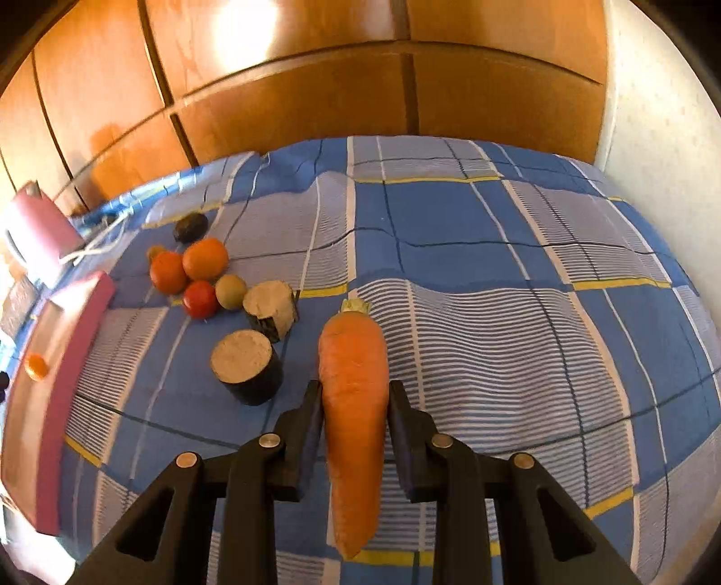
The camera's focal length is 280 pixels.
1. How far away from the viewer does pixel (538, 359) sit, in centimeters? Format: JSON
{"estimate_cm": 13.5}
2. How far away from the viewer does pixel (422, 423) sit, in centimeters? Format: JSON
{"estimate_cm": 8.9}
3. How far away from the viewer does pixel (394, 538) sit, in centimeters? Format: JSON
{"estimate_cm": 9.1}
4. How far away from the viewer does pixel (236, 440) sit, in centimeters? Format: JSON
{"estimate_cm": 12.9}
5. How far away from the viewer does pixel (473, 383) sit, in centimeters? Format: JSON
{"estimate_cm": 12.8}
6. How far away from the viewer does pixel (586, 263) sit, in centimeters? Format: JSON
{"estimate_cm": 17.4}
